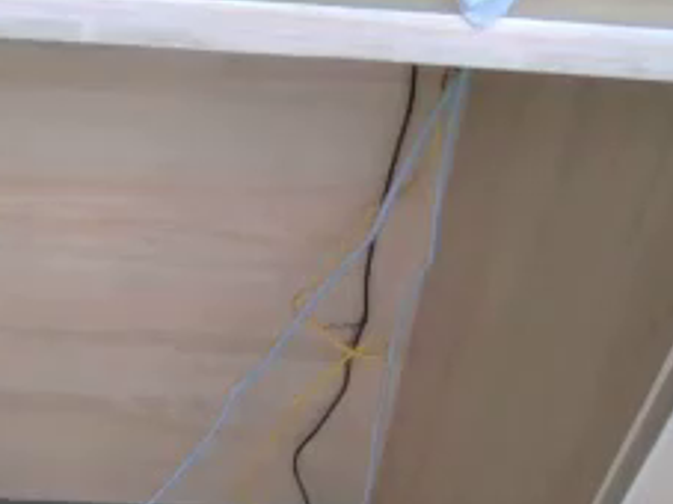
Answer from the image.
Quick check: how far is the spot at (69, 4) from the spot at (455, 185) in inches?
25.4 in
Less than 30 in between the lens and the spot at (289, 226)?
no
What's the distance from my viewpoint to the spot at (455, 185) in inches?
37.2 in
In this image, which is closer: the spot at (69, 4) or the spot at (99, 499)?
the spot at (69, 4)
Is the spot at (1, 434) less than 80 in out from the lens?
yes
